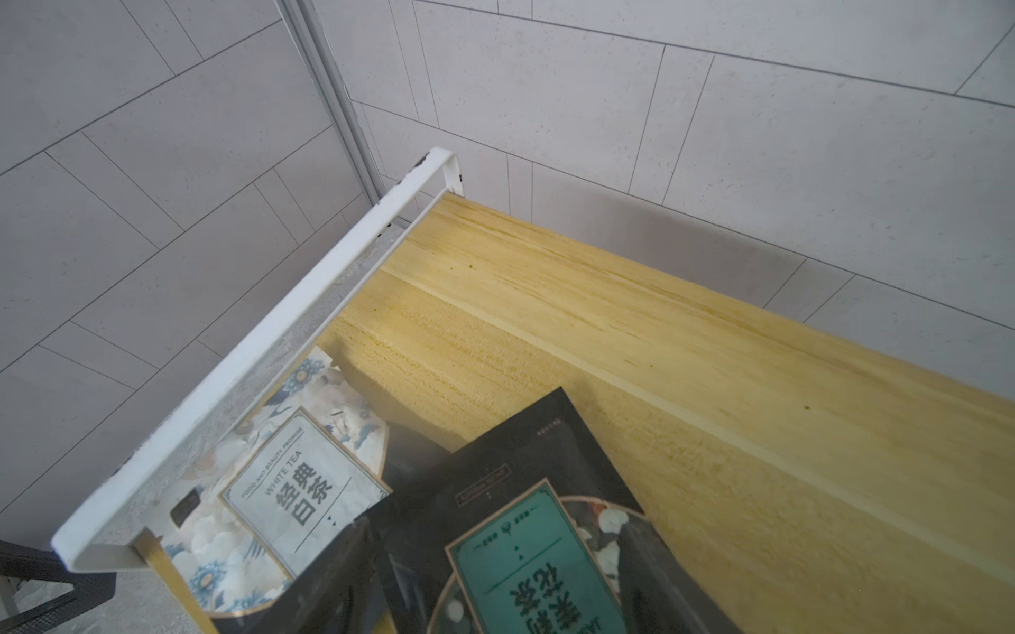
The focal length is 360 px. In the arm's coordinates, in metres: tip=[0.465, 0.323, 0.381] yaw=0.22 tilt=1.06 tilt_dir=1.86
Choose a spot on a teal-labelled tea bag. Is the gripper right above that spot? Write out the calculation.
Teal-labelled tea bag: pixel (527, 560)
Spot straight below the gripper: (498, 544)
Offset right in the picture ≈ 0.009 m
Offset up in the picture ≈ -0.003 m
Picture right, in the arm's axes = (cos(yaw), sin(yaw)) = (cos(0.22), sin(0.22)) = (0.976, 0.218)
Picture up, in the arm's axes = (-sin(yaw), cos(yaw)) = (-0.218, 0.976)
Move = offset right × picture right + offset up × picture up = 0.009 × (0.976, 0.218) + (-0.003) × (-0.218, 0.976) = (0.009, -0.001) m
Goal = tip + move = (0.465, 0.323) + (0.009, -0.001) = (0.474, 0.322) m
Distance to move = √(0.009² + (-0.001)²) = 0.009 m
Lined up (within 0.02 m)? 0.009 < 0.02, so yes
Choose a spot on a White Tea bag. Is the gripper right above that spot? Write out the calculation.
White Tea bag: pixel (296, 493)
Spot straight below the gripper: (498, 544)
Offset right in the picture ≈ -0.069 m
Offset up in the picture ≈ 0.015 m
Picture right, in the arm's axes = (cos(yaw), sin(yaw)) = (cos(0.22), sin(0.22)) = (0.976, 0.218)
Picture up, in the arm's axes = (-sin(yaw), cos(yaw)) = (-0.218, 0.976)
Move = offset right × picture right + offset up × picture up = -0.069 × (0.976, 0.218) + 0.015 × (-0.218, 0.976) = (-0.071, 0.000) m
Goal = tip + move = (0.465, 0.323) + (-0.071, 0.000) = (0.394, 0.323) m
Distance to move = √((-0.071)² + 0.000²) = 0.071 m
Lined up (within 0.02 m)? 0.071 ≥ 0.02, so no
